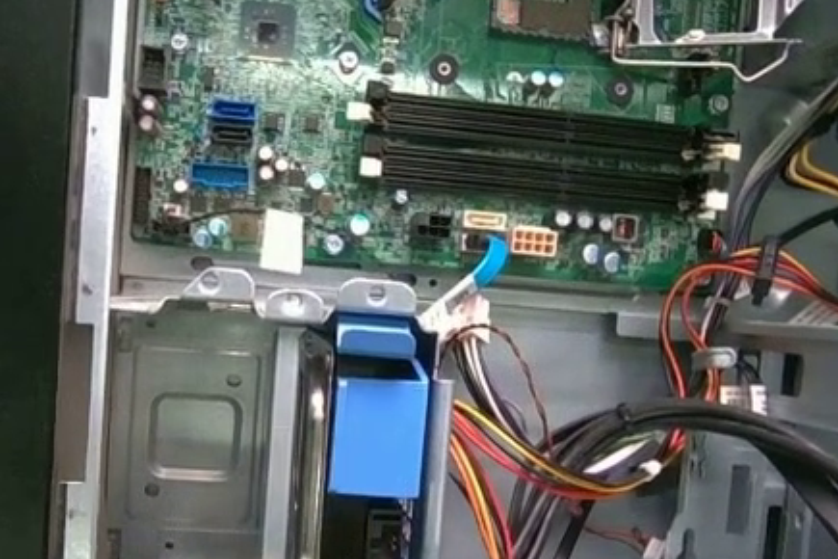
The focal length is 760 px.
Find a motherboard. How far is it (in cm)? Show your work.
Pixel: (376, 60)
Opposite edges: (138, 43), (734, 80)
Size in pixels = sqrt((734 - 138)^2 + (80 - 43)^2) = 597 px
Real size: about 24.6 cm
Distance = focal length * real size / size in pixels = 760 * 24.6 / 597 = 31.3 cm
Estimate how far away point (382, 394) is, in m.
0.169
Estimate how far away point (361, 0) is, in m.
0.302
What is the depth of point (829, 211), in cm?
33.7
